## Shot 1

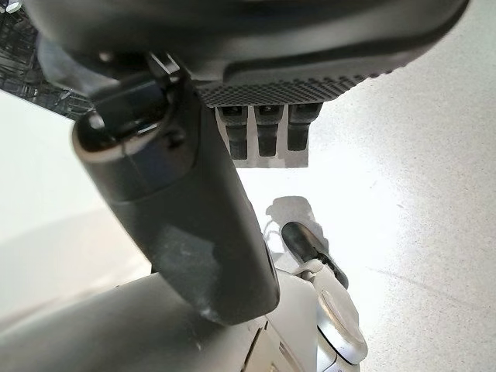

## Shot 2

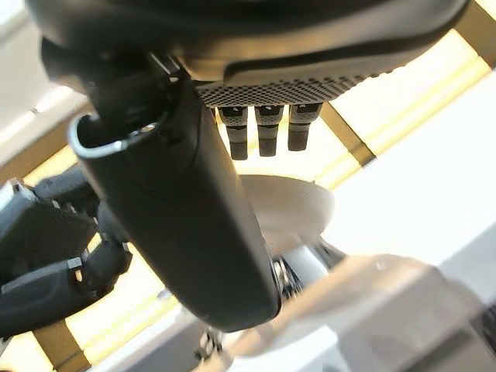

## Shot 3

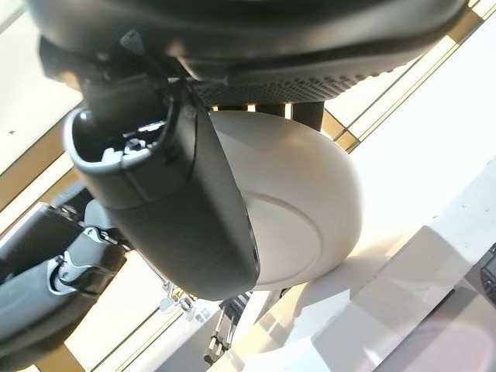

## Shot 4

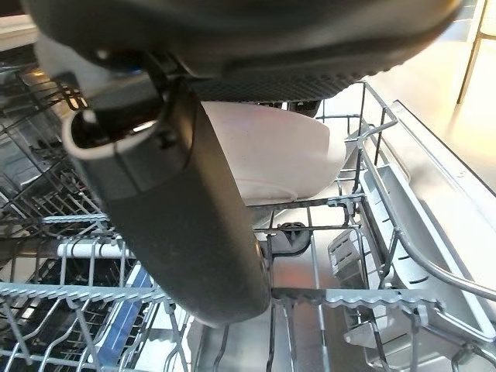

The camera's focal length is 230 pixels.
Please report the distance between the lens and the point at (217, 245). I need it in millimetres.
69

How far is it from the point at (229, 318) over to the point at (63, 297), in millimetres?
123

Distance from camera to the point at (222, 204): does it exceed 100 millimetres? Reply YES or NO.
NO

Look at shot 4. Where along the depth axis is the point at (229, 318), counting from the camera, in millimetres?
95

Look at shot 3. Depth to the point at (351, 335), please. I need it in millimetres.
127

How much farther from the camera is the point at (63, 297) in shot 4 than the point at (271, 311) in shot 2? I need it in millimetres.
54

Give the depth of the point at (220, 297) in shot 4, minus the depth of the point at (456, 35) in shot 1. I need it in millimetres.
-497

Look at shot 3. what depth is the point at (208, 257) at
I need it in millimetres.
77

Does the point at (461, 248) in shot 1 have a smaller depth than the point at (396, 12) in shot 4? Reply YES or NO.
NO

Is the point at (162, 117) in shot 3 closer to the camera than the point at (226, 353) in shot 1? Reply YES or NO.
YES

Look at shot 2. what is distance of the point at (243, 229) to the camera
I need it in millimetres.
76

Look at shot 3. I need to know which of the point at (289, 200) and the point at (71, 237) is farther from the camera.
point at (71, 237)

